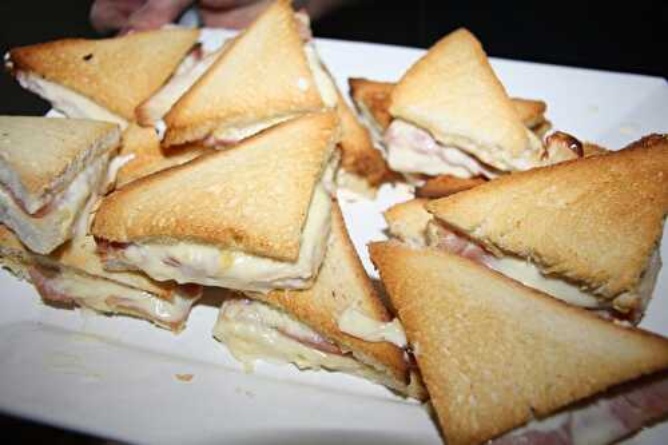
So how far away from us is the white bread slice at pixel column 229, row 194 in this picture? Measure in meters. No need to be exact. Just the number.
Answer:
0.37
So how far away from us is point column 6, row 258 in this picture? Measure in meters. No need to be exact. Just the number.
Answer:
0.40
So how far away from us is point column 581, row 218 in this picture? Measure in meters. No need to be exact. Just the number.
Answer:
0.37
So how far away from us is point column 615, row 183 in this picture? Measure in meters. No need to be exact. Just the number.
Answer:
0.37
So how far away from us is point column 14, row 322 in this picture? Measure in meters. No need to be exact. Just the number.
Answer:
0.39
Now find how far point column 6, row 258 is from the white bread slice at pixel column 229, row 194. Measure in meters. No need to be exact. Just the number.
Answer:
0.12
